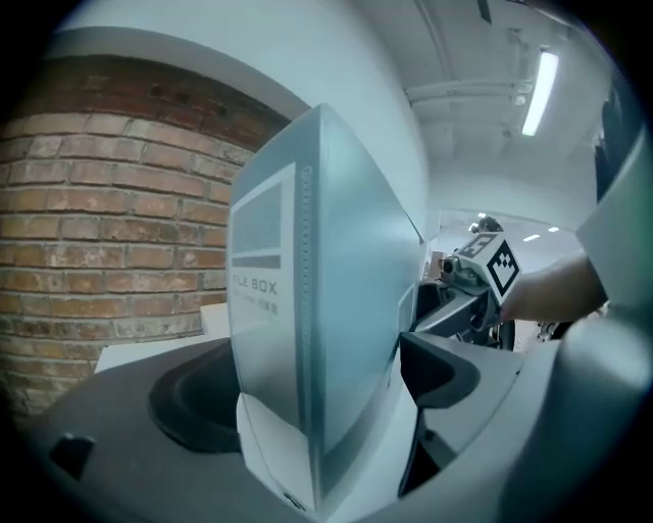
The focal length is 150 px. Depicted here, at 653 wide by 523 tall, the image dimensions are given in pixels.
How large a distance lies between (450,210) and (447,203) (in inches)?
5.35

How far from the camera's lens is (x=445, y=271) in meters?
0.197

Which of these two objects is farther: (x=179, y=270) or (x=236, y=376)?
(x=179, y=270)

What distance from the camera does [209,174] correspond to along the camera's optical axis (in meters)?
0.304

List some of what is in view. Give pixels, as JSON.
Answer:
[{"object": "box", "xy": [306, 336]}]

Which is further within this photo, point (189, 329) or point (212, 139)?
point (189, 329)

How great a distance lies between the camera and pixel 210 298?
35.7 centimetres

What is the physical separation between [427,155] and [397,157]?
190.5 cm

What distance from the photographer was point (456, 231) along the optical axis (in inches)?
131.17

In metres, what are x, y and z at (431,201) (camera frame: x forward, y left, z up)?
(2.341, -1.974, 1.078)

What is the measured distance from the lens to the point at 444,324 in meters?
0.124

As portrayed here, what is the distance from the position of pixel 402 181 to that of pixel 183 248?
4.196 feet

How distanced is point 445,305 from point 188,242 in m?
0.489

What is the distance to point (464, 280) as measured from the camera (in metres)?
0.162

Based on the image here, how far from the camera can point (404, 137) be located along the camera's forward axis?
974 millimetres

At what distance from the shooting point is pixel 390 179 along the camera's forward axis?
0.793m

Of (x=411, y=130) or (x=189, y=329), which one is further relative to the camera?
(x=411, y=130)

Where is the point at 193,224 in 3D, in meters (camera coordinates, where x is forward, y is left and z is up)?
(0.301, 0.306, 0.089)
